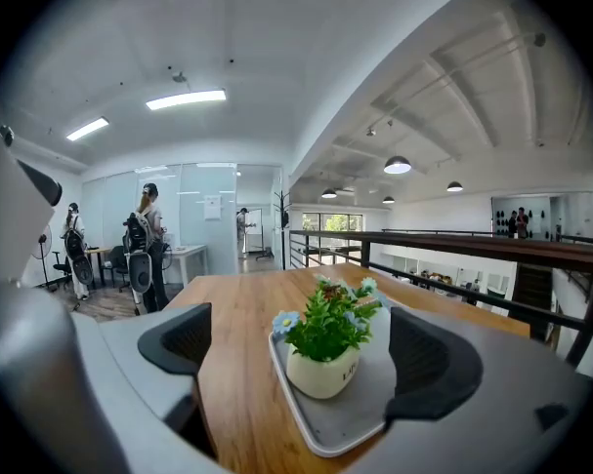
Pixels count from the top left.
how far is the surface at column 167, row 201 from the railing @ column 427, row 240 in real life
approx. 3.88m
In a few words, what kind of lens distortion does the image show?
Fisheye distortion with dark corners.
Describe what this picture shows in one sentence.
A wide-angle view from a gripper shows a small potted plant with blue flowers on a grey tray on a wooden table, in a bright upper-level office with people standing in the background.
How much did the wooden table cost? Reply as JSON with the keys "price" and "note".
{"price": null, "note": "The table's price can't be told from the photo."}
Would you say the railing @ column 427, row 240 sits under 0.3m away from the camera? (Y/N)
N
